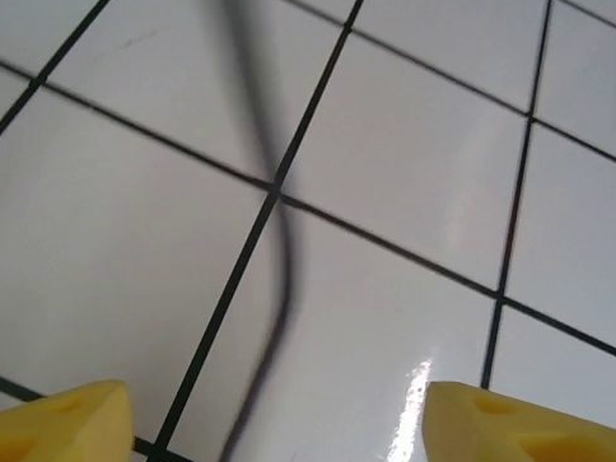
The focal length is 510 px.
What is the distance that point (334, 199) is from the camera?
0.665ft

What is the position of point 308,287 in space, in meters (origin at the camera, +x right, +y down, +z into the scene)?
(0.000, 0.020, 0.185)

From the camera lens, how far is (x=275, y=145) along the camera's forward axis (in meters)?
0.204

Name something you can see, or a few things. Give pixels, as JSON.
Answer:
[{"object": "dark cable", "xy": [288, 280]}]

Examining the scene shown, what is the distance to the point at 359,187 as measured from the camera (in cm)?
20.8

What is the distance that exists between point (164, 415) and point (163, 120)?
0.109 m

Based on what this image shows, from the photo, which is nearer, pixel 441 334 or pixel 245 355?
pixel 245 355

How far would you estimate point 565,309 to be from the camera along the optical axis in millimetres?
215

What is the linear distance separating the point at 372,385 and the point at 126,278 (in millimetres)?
92

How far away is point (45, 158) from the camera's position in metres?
0.173

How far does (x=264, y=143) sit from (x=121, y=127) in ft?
0.183

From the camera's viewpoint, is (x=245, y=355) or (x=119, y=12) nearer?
(x=245, y=355)

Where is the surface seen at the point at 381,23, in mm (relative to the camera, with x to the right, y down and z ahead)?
(36, -102, 249)

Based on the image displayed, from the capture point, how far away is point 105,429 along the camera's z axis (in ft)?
0.267

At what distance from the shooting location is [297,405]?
6.61 inches

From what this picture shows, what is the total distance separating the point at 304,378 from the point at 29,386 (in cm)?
8.7

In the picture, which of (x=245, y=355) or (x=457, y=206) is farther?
(x=457, y=206)

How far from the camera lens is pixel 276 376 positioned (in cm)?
16.9
